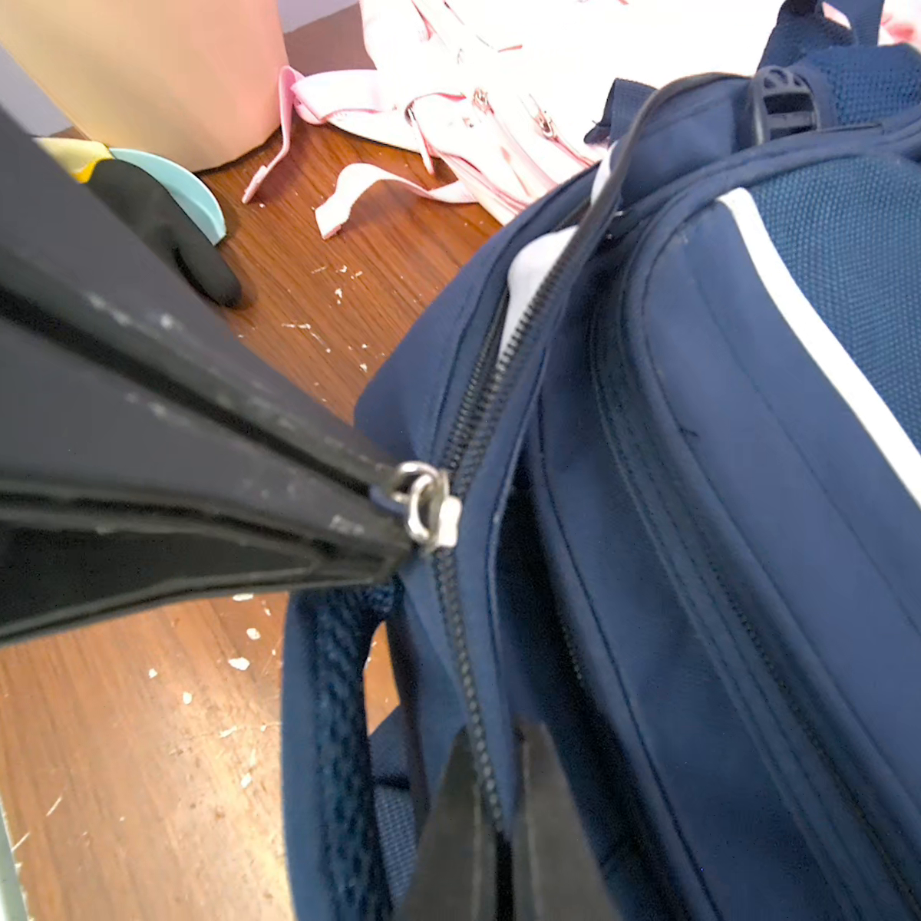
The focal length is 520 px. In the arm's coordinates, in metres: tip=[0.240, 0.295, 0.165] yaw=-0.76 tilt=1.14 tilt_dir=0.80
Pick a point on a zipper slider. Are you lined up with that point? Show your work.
Zipper slider: pixel (422, 484)
Going straight down, the gripper lands at: (458, 747)
Offset right in the image: about -0.006 m
Offset up in the image: about 0.032 m
Image right, in the arm's axes = (cos(yaw), sin(yaw)) = (cos(-0.76), sin(-0.76)) = (0.725, -0.689)
Image up, in the arm's axes = (-sin(yaw), cos(yaw)) = (0.689, 0.725)
Move = offset right * image right + offset up * image up = -0.006 * (0.725, -0.689) + 0.032 * (0.689, 0.725) = (0.018, 0.027) m
Target = tip + move = (0.240, 0.295) + (0.018, 0.027) = (0.258, 0.322) m
Distance to move = sqrt(0.018^2 + 0.027^2) = 0.032 m
Lined up (within 0.02 m)? 0.032 >= 0.02, so no
